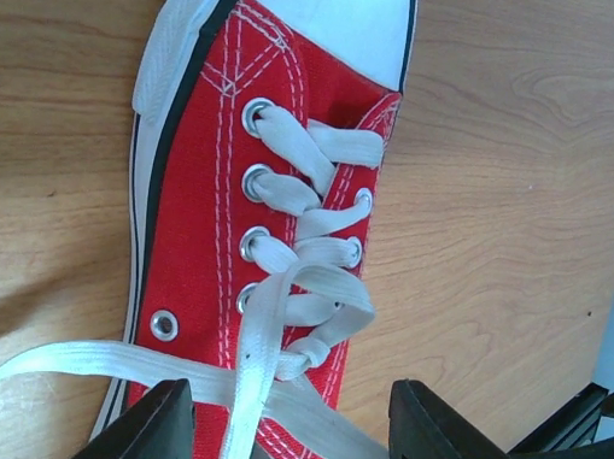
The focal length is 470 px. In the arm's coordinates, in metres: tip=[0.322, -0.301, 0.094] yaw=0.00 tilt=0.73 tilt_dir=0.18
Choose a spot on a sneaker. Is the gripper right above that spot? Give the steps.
Sneaker: at (273, 74)
Going straight down, the gripper lands at: (262, 386)
Gap right in the picture ≈ 0.026 m
Gap up in the picture ≈ 0.064 m
Picture right, in the arm's axes = (cos(yaw), sin(yaw)) = (cos(0.00), sin(0.00)) = (1.000, 0.000)
Picture up, in the arm's axes = (-sin(yaw), cos(yaw)) = (0.000, 1.000)
Move = gap right · picture right + gap up · picture up = 0.026 · (1.000, 0.000) + 0.064 · (0.000, 1.000) = (0.026, 0.064) m
New position = tip + move = (0.322, -0.301) + (0.026, 0.064) = (0.348, -0.237) m
Length of the move = √(0.026² + 0.064²) = 0.069 m
Lined up (within 0.02 m)? 0.069 ≥ 0.02, so no
